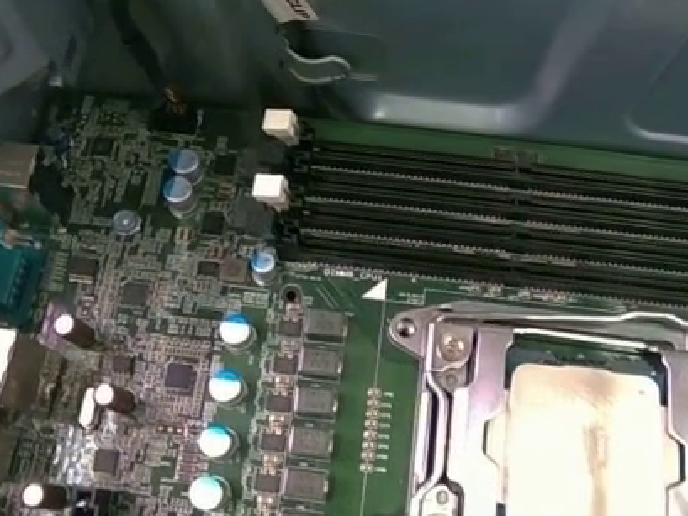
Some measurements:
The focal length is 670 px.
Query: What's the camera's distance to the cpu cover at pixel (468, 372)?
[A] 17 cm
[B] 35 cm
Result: [A] 17 cm
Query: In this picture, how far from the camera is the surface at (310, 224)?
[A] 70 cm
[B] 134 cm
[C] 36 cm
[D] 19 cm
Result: [D] 19 cm
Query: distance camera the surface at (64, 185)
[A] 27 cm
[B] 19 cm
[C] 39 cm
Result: [B] 19 cm
